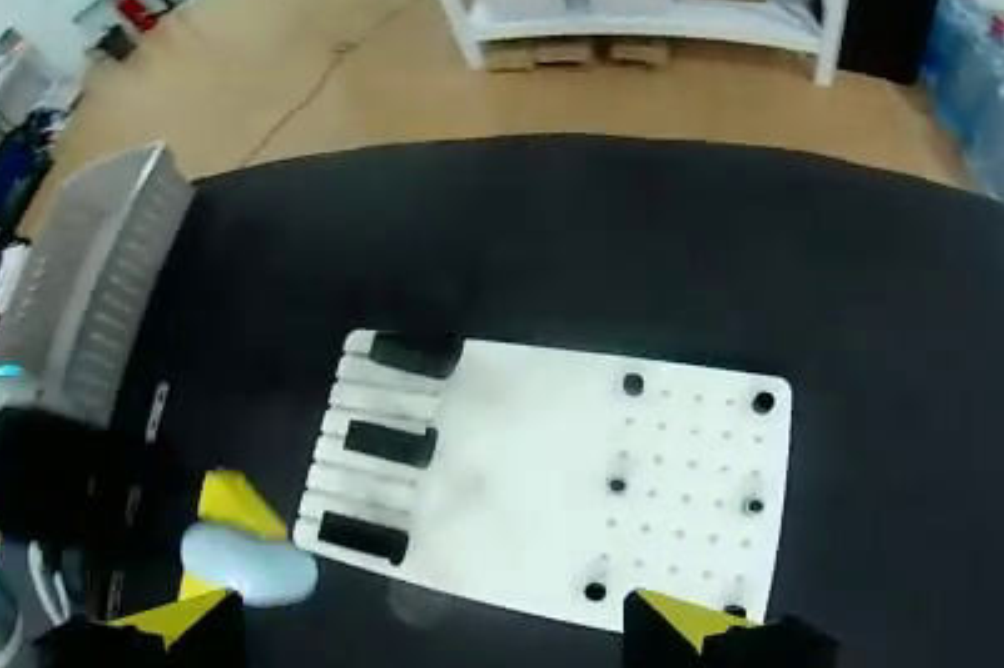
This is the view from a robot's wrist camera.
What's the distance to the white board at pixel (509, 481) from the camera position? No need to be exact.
308 mm or so.
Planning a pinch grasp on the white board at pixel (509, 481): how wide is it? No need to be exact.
Roughly 158 mm.
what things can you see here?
there's a white board with black pieces on a dark table, a pale blue rounded object, a grey slotted box, yellow-tipped gripper fingers and a white shelf in the back.
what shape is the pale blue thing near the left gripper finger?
it's a smooth, rounded, elongated blob, a bit like a bean.
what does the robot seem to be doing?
maybe picking up the pale blue object
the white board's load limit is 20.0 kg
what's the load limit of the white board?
20.0 kg
